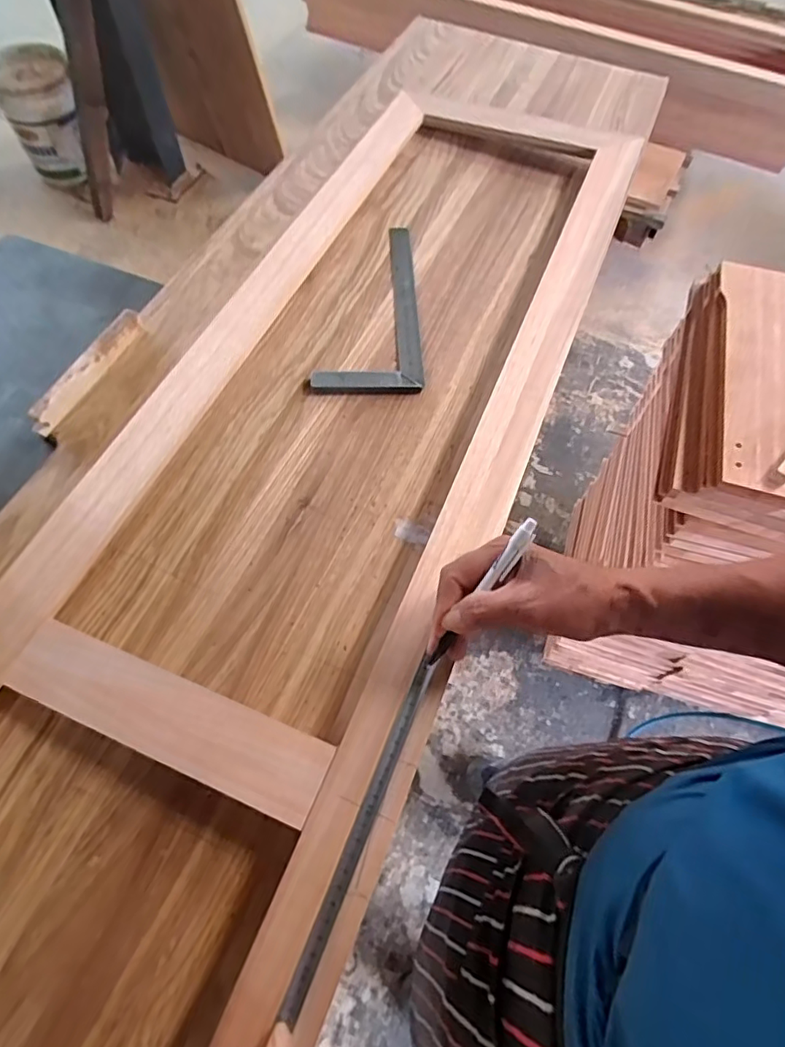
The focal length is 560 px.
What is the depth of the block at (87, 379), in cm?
62.2
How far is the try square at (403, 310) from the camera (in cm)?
69.6
